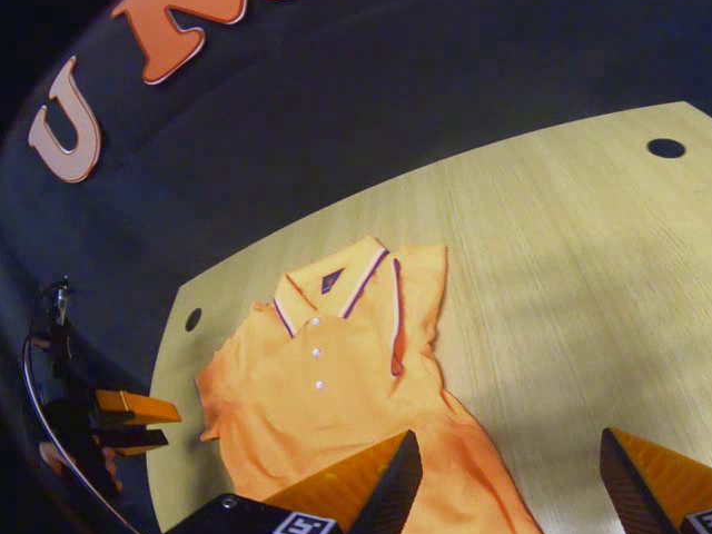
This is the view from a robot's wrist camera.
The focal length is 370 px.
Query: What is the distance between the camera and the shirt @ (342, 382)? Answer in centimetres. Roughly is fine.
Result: 34
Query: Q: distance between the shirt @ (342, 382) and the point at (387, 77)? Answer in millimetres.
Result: 414
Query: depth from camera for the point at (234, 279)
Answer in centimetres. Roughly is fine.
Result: 64
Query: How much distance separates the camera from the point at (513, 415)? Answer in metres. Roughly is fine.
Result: 0.23
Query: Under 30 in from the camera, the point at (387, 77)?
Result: yes
